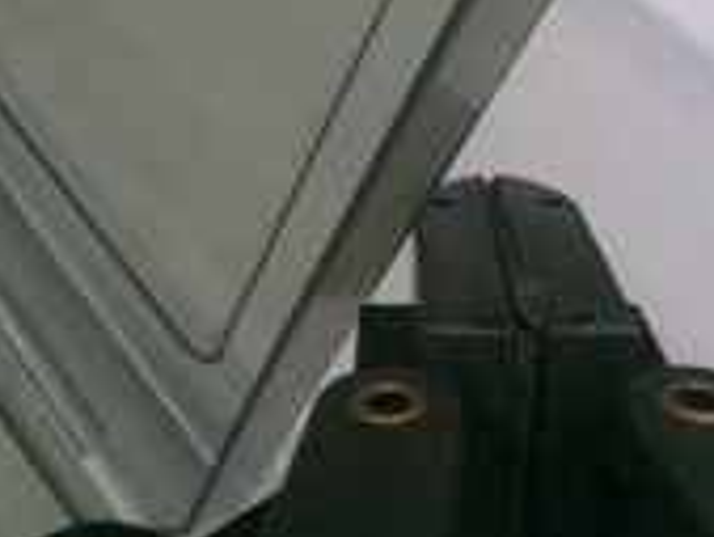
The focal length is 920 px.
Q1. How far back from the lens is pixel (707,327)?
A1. It's about 6.6 inches away.

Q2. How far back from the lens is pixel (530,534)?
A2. It's about 3.2 inches away.

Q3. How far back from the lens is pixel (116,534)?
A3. It's about 2.5 inches away.

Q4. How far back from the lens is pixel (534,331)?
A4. It's about 3.1 inches away.

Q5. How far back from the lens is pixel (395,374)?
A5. It's about 2.9 inches away.

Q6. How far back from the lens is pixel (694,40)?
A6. It's about 7.7 inches away.

